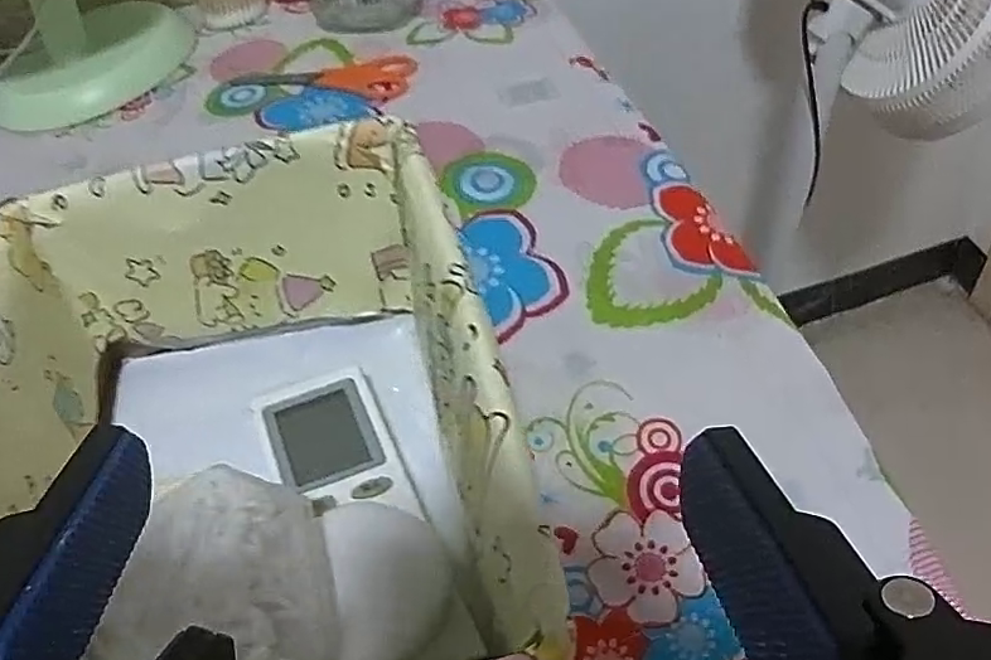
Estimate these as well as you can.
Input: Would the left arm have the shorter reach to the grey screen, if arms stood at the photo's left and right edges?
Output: yes
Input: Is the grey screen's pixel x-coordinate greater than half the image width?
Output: no
